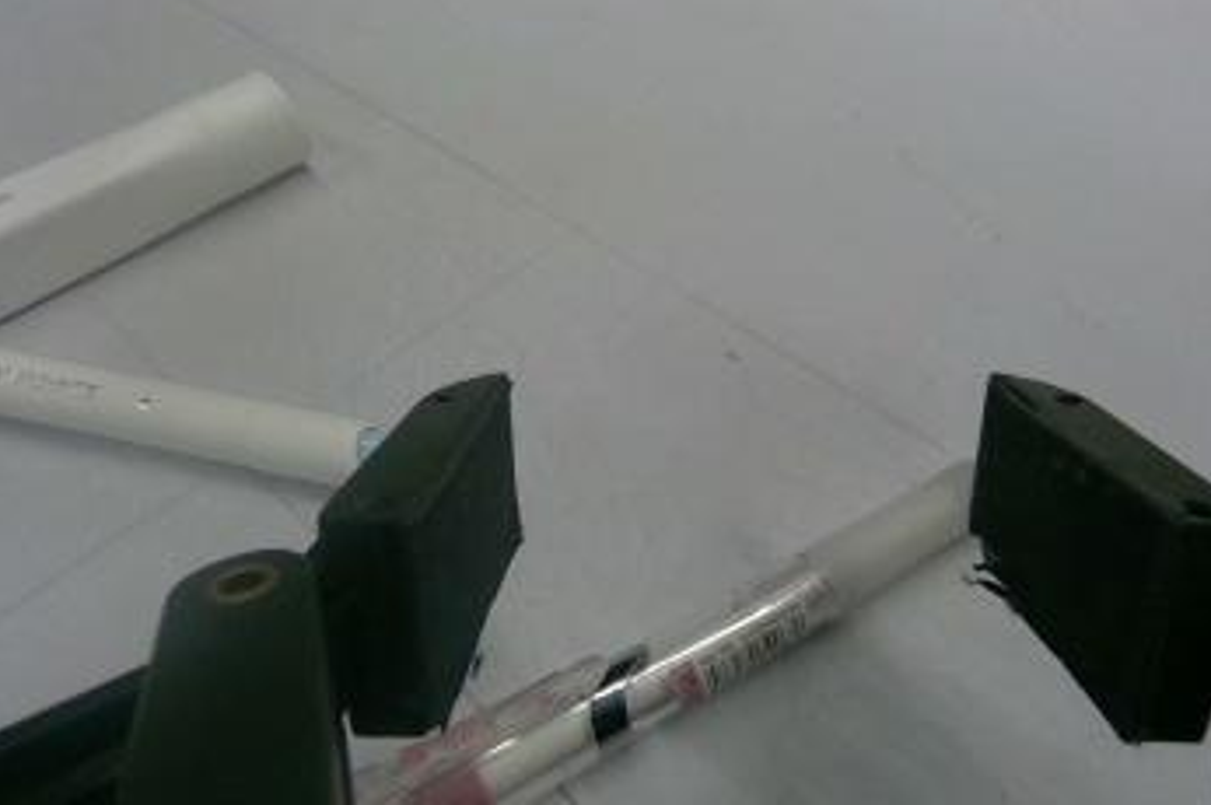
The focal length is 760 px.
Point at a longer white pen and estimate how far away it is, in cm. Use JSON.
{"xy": [148, 414], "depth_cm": 13.8}
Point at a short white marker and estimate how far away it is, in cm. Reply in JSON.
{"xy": [110, 183], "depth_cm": 16.9}
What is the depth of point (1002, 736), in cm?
11.7
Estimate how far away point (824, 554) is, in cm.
12.7
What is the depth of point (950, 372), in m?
0.17
